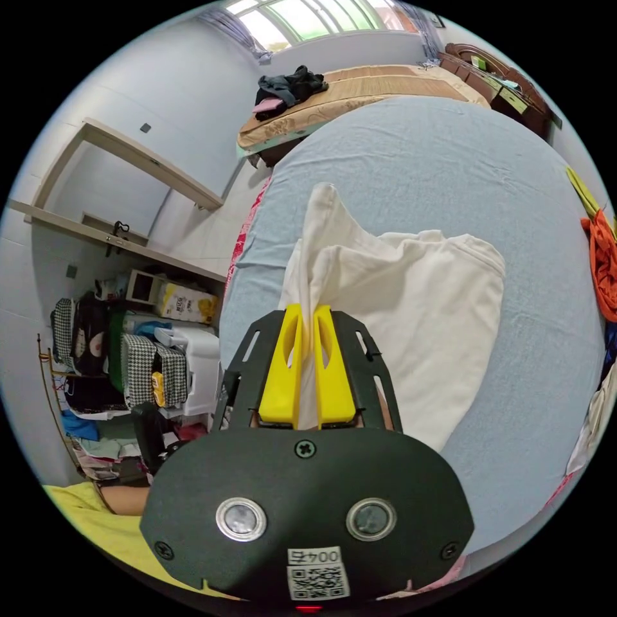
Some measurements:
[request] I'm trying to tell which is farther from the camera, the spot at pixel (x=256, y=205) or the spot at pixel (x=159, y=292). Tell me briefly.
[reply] The spot at pixel (x=159, y=292) sits farther back.
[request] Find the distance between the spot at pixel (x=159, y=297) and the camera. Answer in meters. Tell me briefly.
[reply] About 1.45 m from the camera.
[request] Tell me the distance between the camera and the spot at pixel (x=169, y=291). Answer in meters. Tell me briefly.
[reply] Its depth is about 1.41 m.
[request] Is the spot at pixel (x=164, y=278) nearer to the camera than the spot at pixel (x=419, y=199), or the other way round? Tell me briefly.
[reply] The spot at pixel (x=419, y=199).
